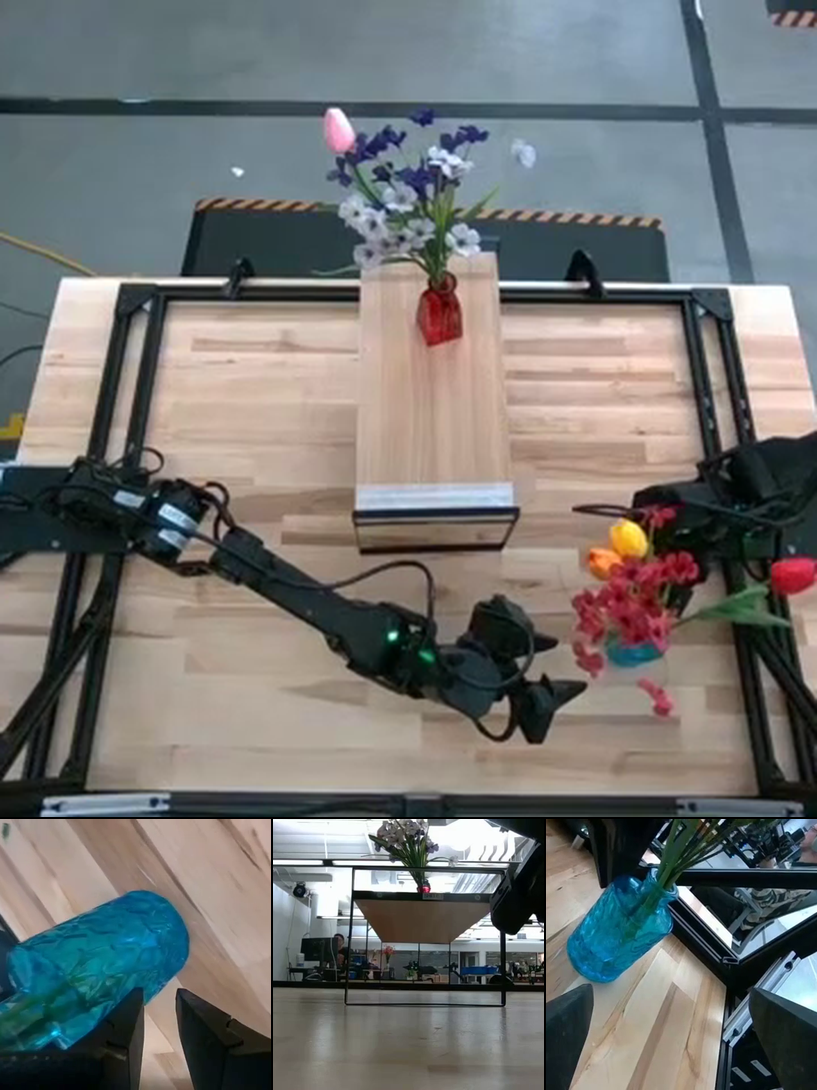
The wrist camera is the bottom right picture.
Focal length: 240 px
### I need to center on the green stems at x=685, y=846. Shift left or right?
right

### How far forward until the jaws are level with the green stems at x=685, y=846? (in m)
0.076

